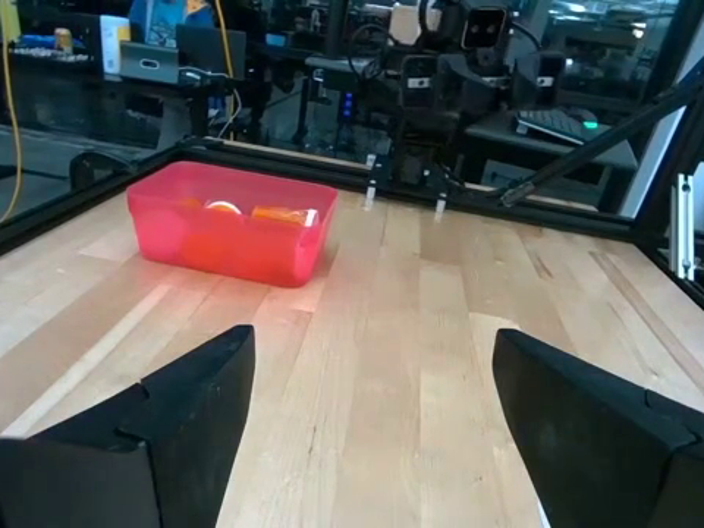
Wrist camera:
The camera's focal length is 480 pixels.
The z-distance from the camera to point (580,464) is 7.5 centimetres.
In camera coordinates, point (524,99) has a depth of 50.6 centimetres.
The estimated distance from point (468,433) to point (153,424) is 28.7 centimetres.
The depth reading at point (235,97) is 225.8 centimetres.
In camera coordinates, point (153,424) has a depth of 6.2 centimetres.
